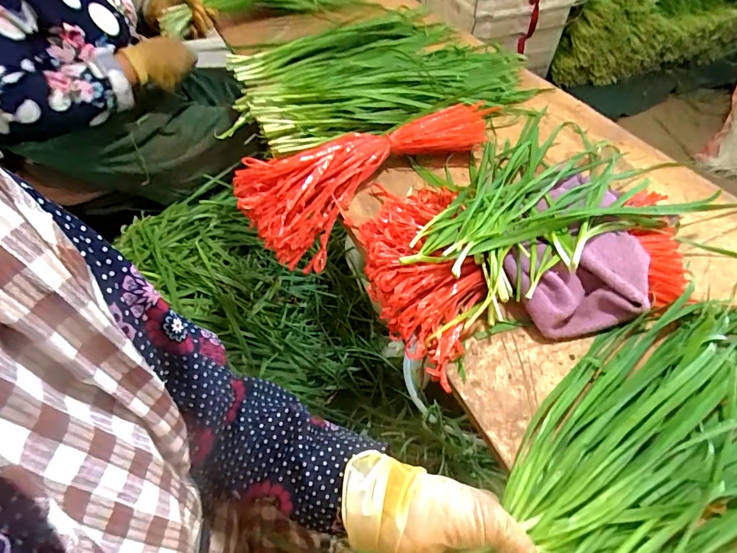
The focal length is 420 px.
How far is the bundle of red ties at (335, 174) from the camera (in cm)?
55.0
